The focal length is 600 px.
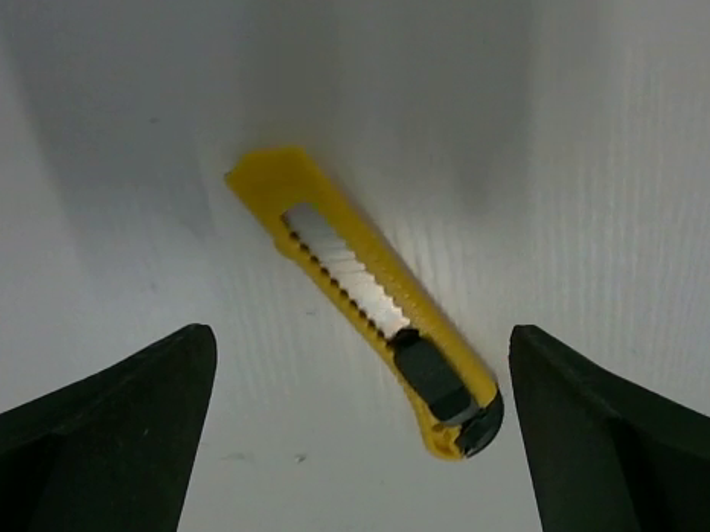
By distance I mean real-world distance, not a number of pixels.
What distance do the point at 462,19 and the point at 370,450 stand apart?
14.7cm

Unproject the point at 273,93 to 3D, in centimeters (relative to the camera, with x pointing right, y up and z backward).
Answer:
(-2.1, 4.6, -16.0)

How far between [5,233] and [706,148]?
206mm

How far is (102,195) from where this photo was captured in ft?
0.56

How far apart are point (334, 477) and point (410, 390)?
5.4cm

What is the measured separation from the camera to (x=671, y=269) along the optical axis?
0.616ft

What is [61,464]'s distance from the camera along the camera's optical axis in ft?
0.27

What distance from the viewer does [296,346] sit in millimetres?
195

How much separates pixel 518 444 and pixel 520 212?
9.2cm

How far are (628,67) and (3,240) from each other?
0.603 ft

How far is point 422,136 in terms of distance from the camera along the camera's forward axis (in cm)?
16.6

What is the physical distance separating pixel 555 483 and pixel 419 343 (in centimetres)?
7.9

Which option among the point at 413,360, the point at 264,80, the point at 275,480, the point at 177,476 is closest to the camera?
the point at 177,476

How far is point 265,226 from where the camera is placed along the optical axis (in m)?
0.17

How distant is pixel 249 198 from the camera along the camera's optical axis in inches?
6.49

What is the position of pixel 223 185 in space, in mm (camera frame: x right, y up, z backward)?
(-37, 23, -170)

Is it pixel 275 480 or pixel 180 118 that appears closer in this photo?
pixel 180 118

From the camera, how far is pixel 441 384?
18.8 centimetres

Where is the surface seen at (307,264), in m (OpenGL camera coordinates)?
(-0.014, 0.000, -0.174)

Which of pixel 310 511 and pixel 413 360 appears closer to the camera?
pixel 413 360

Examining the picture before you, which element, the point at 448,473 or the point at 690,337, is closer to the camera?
the point at 690,337

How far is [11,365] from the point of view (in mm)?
196

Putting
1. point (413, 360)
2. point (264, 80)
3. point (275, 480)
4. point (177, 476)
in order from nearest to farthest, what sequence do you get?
point (177, 476) < point (264, 80) < point (413, 360) < point (275, 480)
